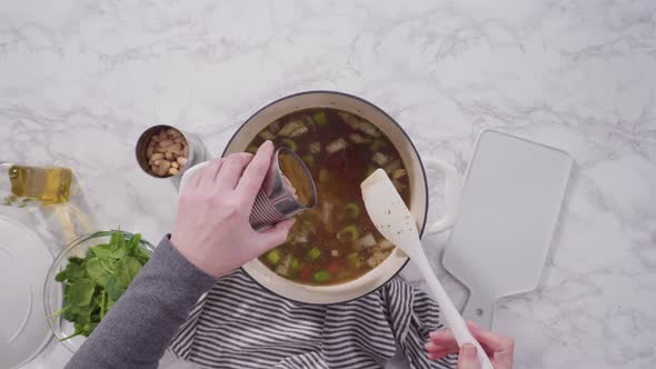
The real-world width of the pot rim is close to two hundred thirty-eight millimetres.
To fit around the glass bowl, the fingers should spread one hundred forty-two millimetres.
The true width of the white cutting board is one hundred twenty-seven millimetres.
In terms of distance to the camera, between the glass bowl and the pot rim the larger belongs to the glass bowl.
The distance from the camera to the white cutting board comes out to nine hundred four millimetres.
